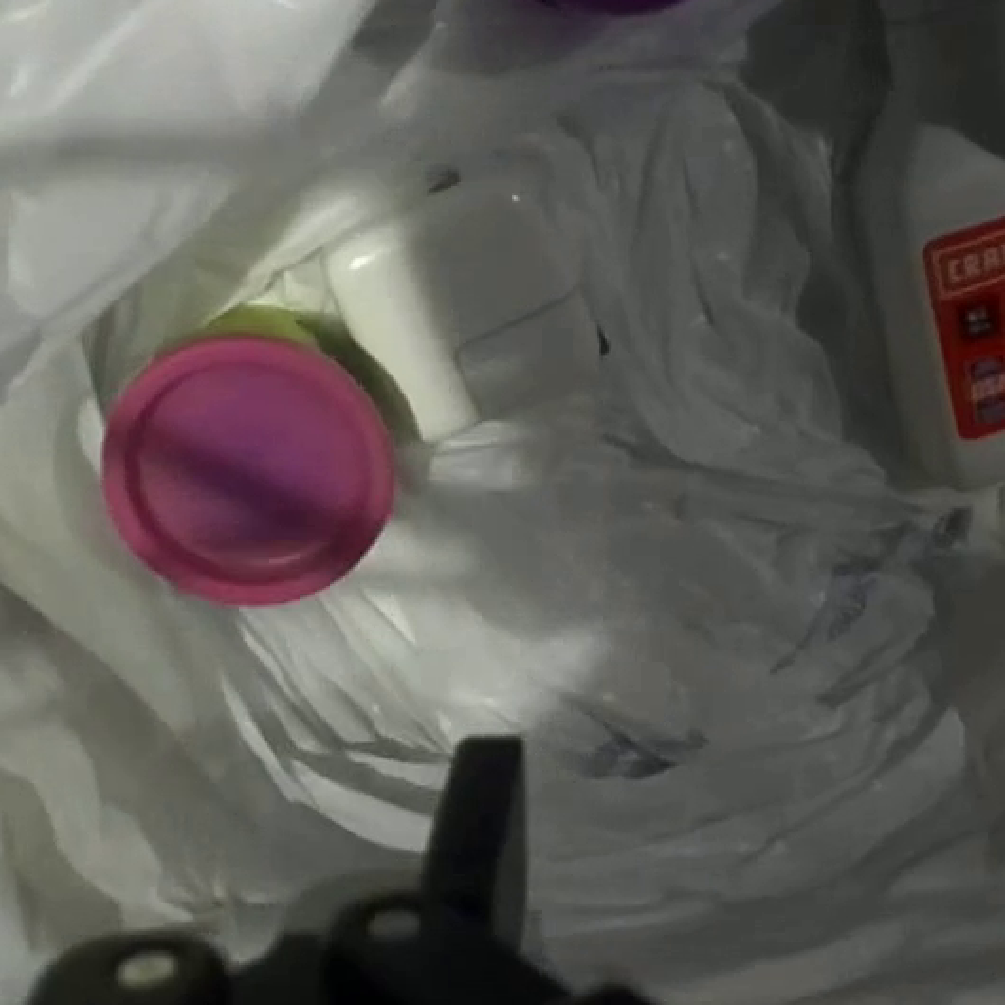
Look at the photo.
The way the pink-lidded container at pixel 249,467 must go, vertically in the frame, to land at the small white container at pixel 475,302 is up.
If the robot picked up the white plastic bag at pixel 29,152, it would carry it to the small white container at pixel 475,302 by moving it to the right in the frame.
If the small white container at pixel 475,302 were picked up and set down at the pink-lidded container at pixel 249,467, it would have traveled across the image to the left.
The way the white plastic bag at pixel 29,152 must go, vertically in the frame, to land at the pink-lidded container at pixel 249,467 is down.
